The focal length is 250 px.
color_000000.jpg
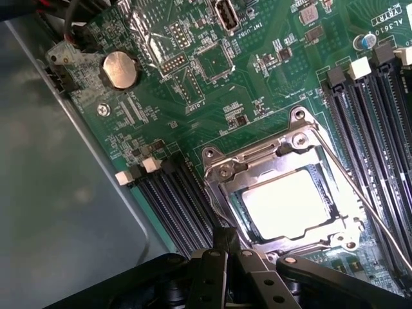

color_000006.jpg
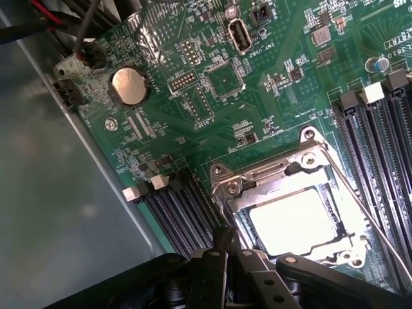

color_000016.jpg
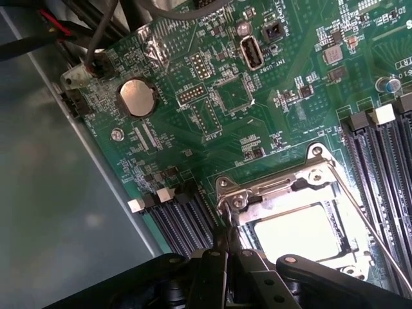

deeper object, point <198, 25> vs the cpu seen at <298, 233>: the cpu seen at <298, 233>
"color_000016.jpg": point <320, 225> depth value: 14.7 cm
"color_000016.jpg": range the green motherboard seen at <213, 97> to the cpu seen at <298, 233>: 9.5 cm
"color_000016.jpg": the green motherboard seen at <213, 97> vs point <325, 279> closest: point <325, 279>
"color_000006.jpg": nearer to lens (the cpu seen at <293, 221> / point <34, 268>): point <34, 268>
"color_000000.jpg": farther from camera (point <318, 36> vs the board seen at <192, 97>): the board seen at <192, 97>
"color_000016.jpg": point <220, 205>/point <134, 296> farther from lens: point <220, 205>
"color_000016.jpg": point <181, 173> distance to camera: 15.7 cm
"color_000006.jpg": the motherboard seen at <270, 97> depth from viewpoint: 13.5 cm
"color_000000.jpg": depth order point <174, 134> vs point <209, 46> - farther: point <174, 134>
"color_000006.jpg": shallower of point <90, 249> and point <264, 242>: point <90, 249>
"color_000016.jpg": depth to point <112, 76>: 14.1 cm
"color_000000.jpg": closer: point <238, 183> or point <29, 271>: point <29, 271>
